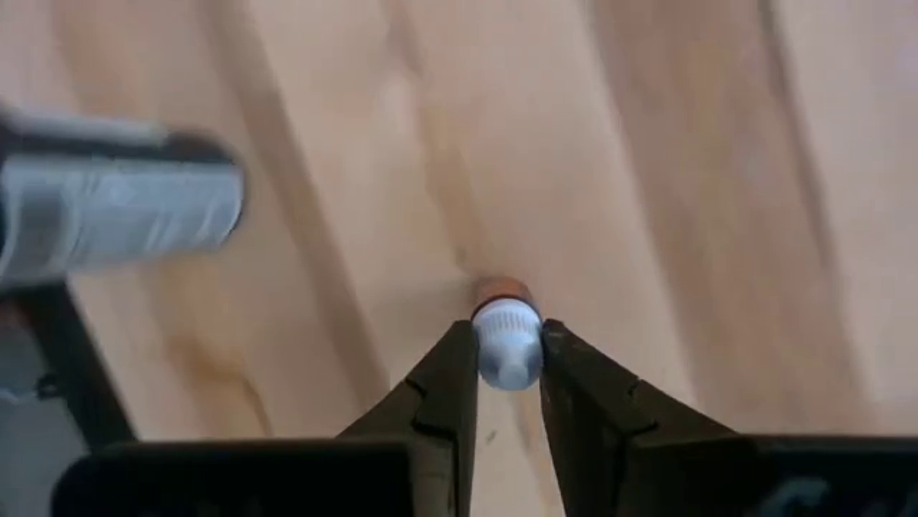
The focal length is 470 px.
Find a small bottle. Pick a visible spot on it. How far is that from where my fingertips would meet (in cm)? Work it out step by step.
Where the fingertips would meet: pixel (510, 340), depth ~ 10.9 cm
Small bottle: pixel (505, 345), depth ~ 9.4 cm
Forward = object depth - fingertip depth = 9.4 - 10.9 = -1.5 cm
Right of the fingertips ~ -0.2 cm
Down from the fingertips ~ -0.1 cm
Total distance = sqrt(forward**2 + right**2 + down**2) = sqrt((-1.5)**2 + (-0.2)**2 + (-0.1)**2) = 1.5 cm
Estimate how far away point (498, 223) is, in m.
0.130
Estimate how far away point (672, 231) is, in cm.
12.4
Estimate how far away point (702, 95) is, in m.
0.118
